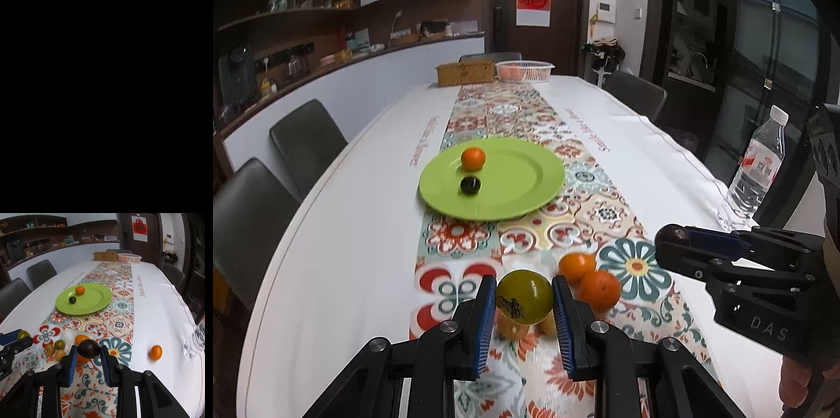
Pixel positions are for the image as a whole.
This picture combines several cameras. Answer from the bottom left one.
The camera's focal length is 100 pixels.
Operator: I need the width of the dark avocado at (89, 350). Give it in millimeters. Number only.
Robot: 28
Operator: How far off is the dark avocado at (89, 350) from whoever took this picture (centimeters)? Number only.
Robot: 11.0
